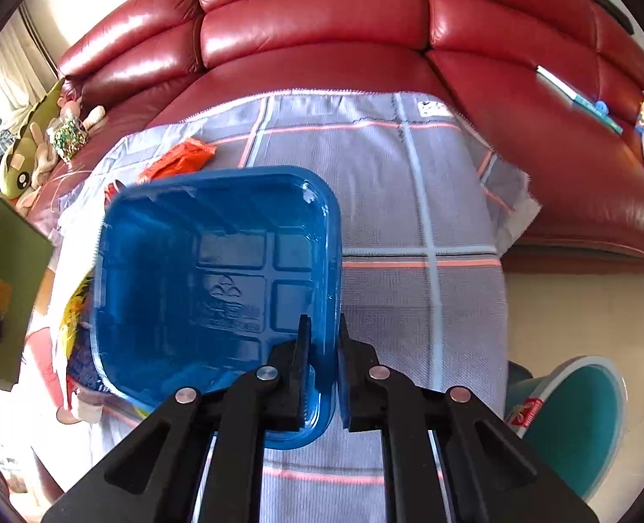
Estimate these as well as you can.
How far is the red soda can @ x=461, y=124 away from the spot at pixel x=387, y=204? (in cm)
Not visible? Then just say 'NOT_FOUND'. NOT_FOUND
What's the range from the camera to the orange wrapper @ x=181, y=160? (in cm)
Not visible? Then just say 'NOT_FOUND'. about 24.5cm
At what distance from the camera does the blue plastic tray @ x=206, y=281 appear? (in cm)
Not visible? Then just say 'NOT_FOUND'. about 16.6cm
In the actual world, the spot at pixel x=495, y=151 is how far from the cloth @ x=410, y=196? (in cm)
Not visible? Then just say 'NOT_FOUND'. about 20.9cm
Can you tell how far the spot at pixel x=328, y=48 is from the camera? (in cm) about 52.3cm
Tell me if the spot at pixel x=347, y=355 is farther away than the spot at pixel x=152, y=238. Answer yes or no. no
